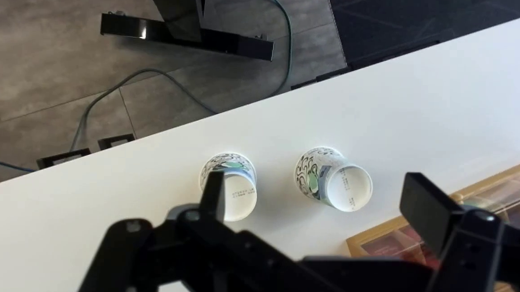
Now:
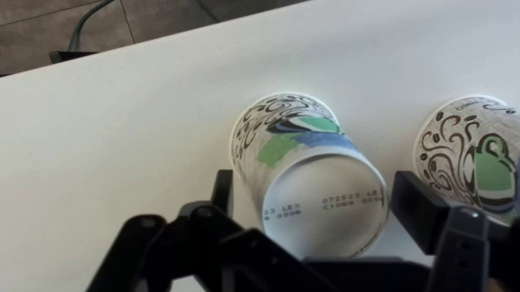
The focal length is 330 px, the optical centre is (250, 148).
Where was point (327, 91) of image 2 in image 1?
[246, 150]
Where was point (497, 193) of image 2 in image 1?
[314, 189]
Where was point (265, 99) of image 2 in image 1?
[214, 156]
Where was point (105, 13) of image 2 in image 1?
[107, 100]
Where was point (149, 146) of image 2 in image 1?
[159, 184]
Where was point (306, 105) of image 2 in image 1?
[232, 157]
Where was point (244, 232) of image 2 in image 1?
on the gripper
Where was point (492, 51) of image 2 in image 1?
[323, 126]
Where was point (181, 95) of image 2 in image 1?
[174, 158]
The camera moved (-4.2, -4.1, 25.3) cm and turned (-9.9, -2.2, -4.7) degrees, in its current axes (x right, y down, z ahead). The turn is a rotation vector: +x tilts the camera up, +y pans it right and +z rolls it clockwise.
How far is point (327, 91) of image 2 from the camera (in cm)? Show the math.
In image 1: (246, 150)
Lens distortion: small
Corrected for the turn = (246, 150) rotated by (9.9, 2.2, 4.7) degrees = (261, 93)
Shift in x = 261 − 327 = -66 px
Pixels from centre = 261 − 250 = 11 px
Depth = (focal length × move right − pixels from centre × move ahead) ÷ shift = (330 × (-4.2) − 11 × 25.3) ÷ (-66) = (-1386 − 278.3) ÷ (-66) = -1664.3 ÷ (-66) = 25.2 cm
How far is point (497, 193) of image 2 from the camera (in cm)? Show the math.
In image 1: (314, 189)
Lens distortion: small
Corrected for the turn = (314, 189) rotated by (9.9, 2.2, 4.7) degrees = (325, 138)
Shift in x = 325 − 497 = -172 px
Pixels from centre = 325 − 250 = 75 px
Depth = (focal length × move right − pixels from centre × move ahead) ÷ shift = (330 × (-4.2) − 75 × 25.3) ÷ (-172) = (-1386 − 1897.5) ÷ (-172) = -3283.5 ÷ (-172) = 19.1 cm
